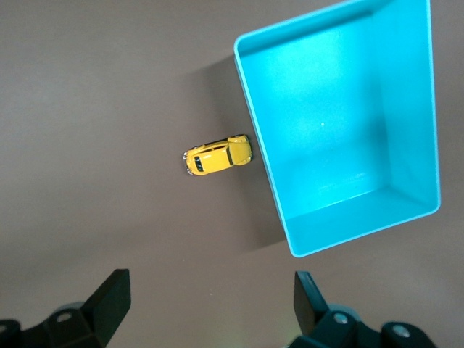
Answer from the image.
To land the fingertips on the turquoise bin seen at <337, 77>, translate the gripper 18.1 cm right, 18.2 cm up and 30.7 cm forward.
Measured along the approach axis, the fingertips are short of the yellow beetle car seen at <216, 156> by 28.8 cm.
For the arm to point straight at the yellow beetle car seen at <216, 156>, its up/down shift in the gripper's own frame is 5.7 cm up.
